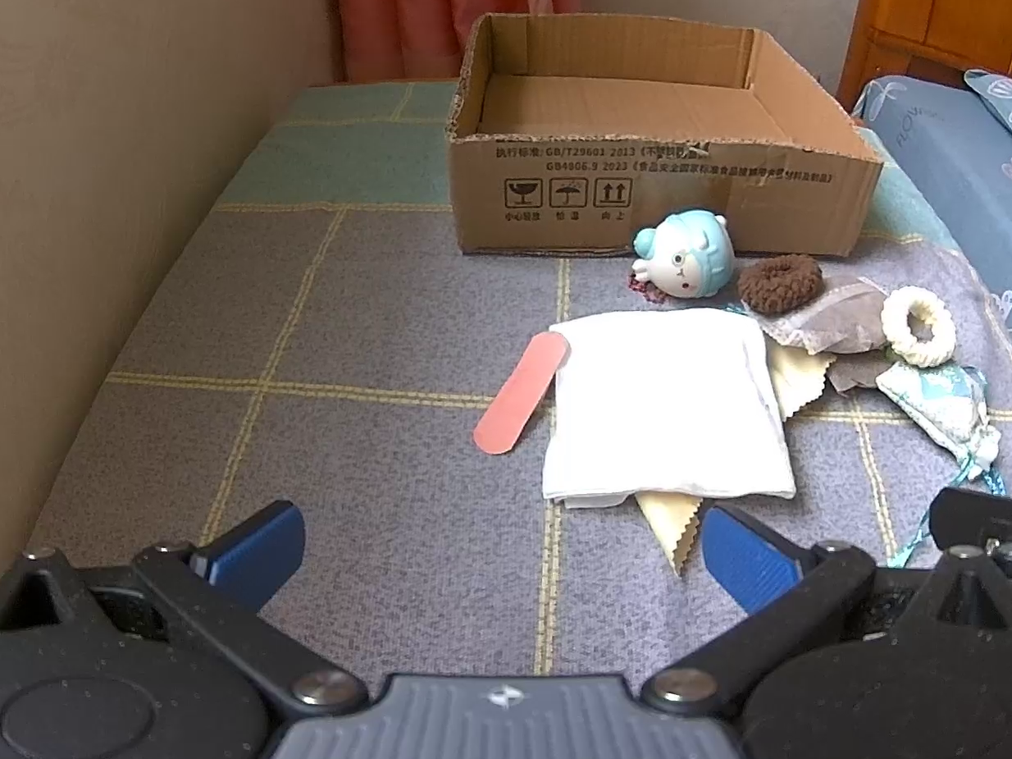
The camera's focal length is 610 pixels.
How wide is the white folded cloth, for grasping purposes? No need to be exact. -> around 4 inches
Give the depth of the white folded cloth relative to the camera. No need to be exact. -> around 10 inches
